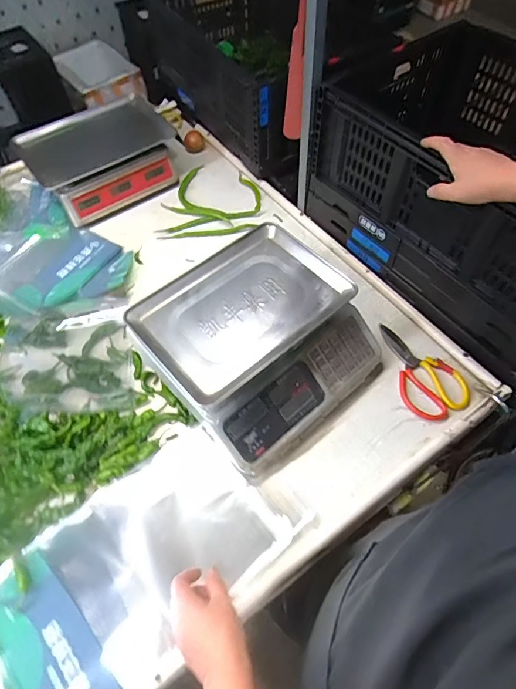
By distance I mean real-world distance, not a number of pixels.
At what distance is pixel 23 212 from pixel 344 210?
840 mm

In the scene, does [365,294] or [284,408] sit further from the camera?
[365,294]

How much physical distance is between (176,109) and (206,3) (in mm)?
325

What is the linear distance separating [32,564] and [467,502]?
61.2cm

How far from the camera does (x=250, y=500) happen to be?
65.9cm

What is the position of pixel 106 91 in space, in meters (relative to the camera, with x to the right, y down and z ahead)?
(-0.857, -1.430, 2.359)

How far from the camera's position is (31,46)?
1973 mm

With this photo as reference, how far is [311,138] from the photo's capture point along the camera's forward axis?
0.840 metres

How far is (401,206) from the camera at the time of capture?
29.71 inches

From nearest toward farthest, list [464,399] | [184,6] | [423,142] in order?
1. [423,142]
2. [464,399]
3. [184,6]

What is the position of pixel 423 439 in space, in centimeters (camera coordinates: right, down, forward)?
(27.7, 16.0, 69.5)

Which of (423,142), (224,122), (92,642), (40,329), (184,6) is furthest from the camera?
(184,6)

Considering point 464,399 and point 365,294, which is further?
point 365,294

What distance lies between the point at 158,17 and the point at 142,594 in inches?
55.33

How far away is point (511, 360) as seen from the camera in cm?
72.2

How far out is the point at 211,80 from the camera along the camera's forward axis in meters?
1.061

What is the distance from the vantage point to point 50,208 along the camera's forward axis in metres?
1.033

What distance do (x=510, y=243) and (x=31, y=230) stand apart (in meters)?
1.034

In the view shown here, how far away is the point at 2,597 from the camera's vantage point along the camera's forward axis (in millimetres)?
589

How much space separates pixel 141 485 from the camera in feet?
2.184

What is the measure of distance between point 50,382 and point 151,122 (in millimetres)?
706

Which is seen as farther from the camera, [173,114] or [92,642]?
[173,114]

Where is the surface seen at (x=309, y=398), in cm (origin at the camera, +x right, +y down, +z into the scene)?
(8.5, 9.0, 69.0)
